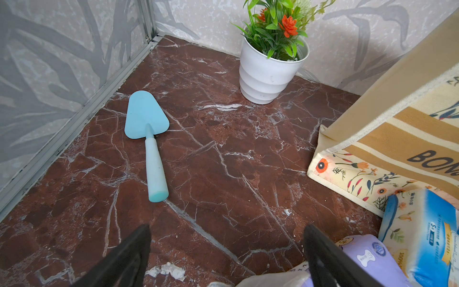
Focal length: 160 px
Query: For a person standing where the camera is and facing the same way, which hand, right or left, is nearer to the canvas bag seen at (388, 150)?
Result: right
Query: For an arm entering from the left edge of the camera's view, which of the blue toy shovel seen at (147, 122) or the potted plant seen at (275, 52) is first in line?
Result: the blue toy shovel
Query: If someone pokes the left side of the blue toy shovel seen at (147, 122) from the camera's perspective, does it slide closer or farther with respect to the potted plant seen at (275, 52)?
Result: closer
